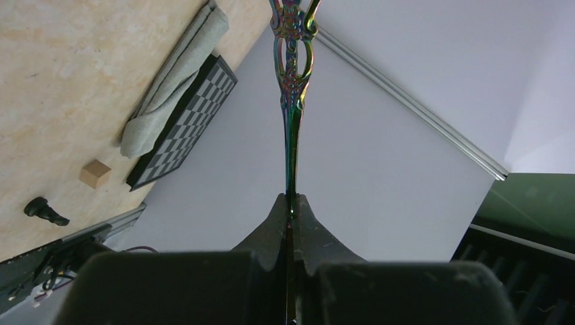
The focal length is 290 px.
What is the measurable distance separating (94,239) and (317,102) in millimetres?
680

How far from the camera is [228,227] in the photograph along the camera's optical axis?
2.945ft

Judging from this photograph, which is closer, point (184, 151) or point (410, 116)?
point (184, 151)

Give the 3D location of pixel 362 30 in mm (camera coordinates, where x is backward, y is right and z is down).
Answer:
(-825, 198, -375)

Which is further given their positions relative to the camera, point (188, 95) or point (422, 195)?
point (422, 195)

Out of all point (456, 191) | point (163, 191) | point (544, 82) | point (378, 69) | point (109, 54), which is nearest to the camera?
point (109, 54)

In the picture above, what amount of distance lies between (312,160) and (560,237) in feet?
6.26

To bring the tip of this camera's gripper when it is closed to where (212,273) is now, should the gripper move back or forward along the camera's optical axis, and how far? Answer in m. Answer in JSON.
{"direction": "back", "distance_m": 0.117}

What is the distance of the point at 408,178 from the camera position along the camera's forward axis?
38.44 inches

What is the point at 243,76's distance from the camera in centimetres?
89.1

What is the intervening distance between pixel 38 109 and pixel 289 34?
0.867 feet

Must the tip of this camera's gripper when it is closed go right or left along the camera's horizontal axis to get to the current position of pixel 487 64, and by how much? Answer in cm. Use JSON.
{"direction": "right", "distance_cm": 48.5}

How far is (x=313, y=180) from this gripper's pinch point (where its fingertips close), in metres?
0.79

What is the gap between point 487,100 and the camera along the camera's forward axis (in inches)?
32.25

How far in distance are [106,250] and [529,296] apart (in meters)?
2.05

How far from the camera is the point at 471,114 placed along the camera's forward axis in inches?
35.46

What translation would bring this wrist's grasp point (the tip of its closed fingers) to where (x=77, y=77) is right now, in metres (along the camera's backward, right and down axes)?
(-0.124, -0.203, -0.100)

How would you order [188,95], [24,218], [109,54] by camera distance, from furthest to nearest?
[188,95]
[24,218]
[109,54]

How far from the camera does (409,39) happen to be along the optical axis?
772 millimetres

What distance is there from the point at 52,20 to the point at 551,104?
97.5cm

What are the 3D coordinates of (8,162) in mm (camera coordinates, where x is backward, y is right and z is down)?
(-262, -257, 0)

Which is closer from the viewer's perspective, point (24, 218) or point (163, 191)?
point (24, 218)

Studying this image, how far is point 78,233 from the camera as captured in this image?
519 millimetres

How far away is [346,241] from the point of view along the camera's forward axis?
0.95 meters

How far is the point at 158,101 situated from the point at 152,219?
0.56 metres

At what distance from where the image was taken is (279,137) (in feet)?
2.99

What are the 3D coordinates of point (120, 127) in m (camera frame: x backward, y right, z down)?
(-0.414, -0.245, -0.050)
